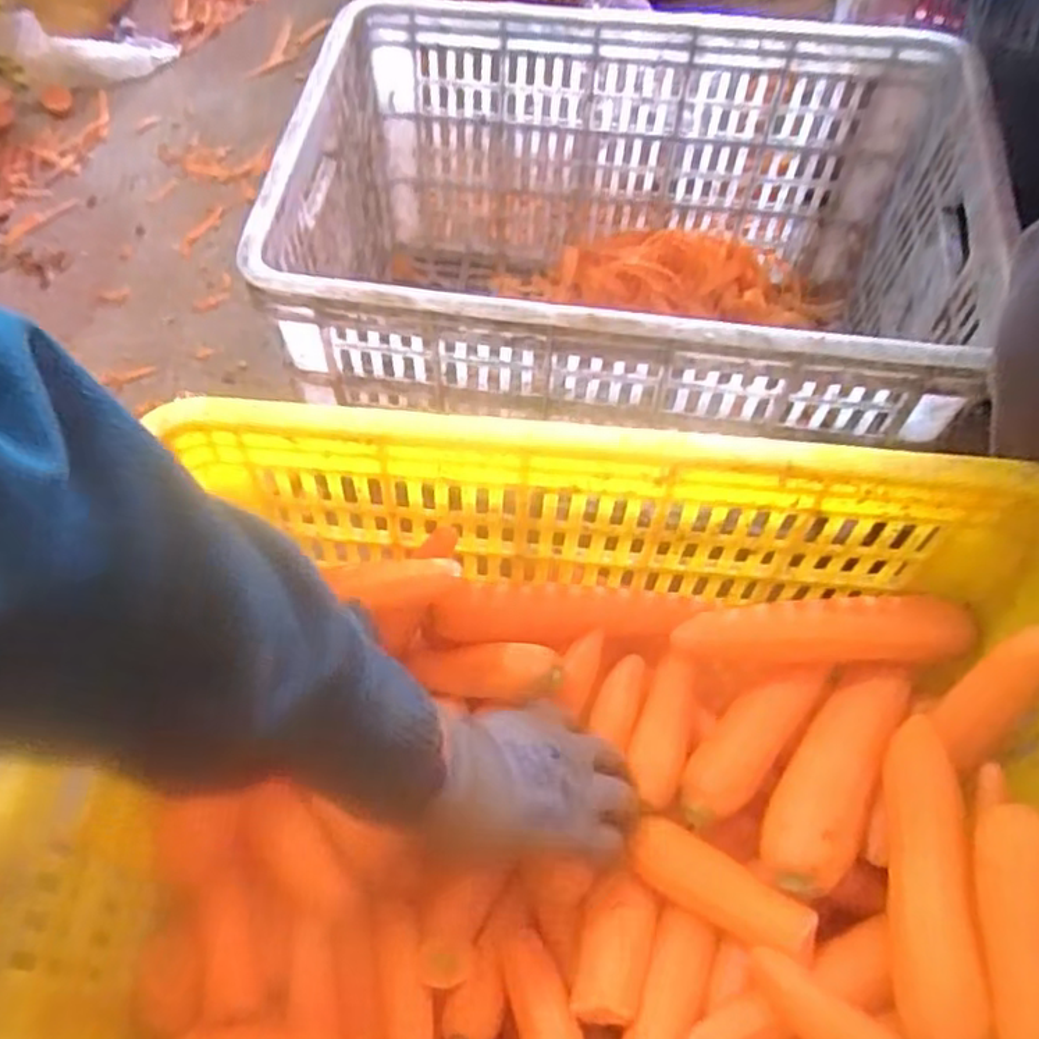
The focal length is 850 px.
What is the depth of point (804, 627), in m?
0.514
